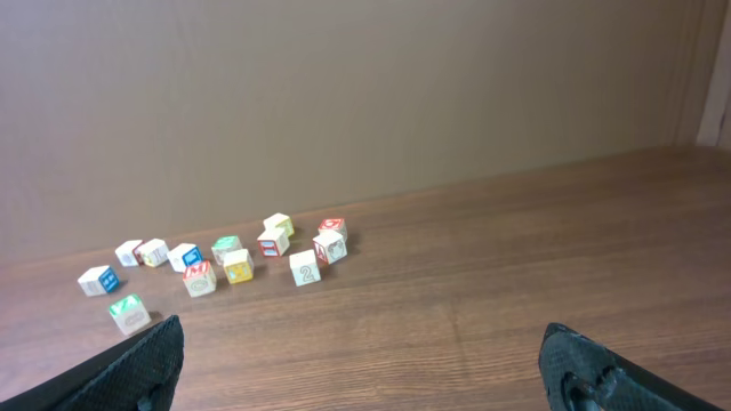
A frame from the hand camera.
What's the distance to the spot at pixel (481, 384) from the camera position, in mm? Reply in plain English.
The range from the camera to the spot at pixel (481, 384) is 284 millimetres.
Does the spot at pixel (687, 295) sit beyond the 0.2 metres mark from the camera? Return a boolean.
true
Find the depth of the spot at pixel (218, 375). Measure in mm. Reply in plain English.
The camera is separated from the spot at pixel (218, 375) by 341 millimetres.
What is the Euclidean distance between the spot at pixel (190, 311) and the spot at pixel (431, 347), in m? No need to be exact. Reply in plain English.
Going straight from the spot at pixel (190, 311) to the spot at pixel (431, 347) covers 0.29 metres.
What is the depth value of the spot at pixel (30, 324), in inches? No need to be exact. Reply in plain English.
In this image, the depth of the spot at pixel (30, 324) is roughly 19 inches.
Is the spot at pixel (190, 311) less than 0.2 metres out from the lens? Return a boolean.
false
